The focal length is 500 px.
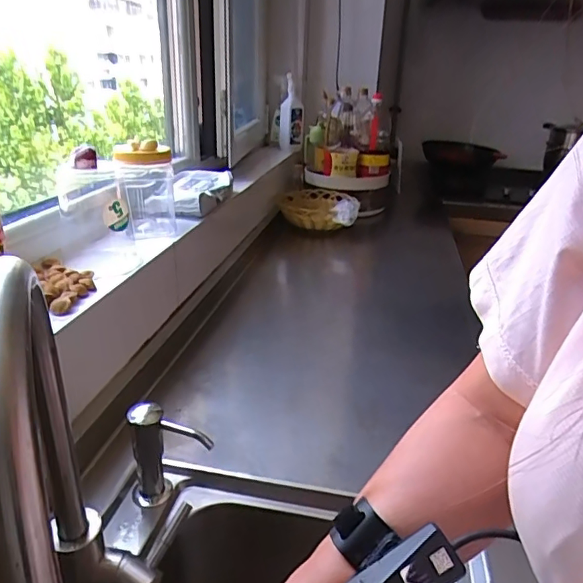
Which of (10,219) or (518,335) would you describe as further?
(10,219)

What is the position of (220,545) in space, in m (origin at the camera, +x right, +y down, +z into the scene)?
(-0.085, 0.306, 0.598)

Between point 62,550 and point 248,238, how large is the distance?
35.82 inches

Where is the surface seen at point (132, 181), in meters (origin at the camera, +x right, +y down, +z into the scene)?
(-0.244, -0.170, 0.763)

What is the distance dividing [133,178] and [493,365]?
610 millimetres

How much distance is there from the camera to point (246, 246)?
1.212 meters

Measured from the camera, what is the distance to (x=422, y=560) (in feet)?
0.960

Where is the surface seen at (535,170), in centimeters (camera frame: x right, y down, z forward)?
(99.3, -49.0, 202.4)

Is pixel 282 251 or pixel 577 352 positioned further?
pixel 282 251

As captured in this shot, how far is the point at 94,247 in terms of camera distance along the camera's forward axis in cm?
76.6

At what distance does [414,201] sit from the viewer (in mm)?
1988

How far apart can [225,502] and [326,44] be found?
154.4cm

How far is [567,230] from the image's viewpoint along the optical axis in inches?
10.57

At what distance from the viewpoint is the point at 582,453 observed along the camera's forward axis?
0.227 metres

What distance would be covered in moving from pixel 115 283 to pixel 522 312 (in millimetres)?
527

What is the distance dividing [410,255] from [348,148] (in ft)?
1.260

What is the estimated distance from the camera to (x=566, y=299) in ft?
0.912

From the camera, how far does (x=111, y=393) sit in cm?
64.7

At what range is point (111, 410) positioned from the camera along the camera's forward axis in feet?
2.116

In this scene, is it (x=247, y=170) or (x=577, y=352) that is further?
(x=247, y=170)

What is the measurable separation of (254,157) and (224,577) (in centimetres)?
120.2

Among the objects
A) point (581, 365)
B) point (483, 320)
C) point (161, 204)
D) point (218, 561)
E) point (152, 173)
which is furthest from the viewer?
point (161, 204)

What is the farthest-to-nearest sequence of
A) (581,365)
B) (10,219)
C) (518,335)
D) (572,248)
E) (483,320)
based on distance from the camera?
(10,219)
(483,320)
(518,335)
(572,248)
(581,365)
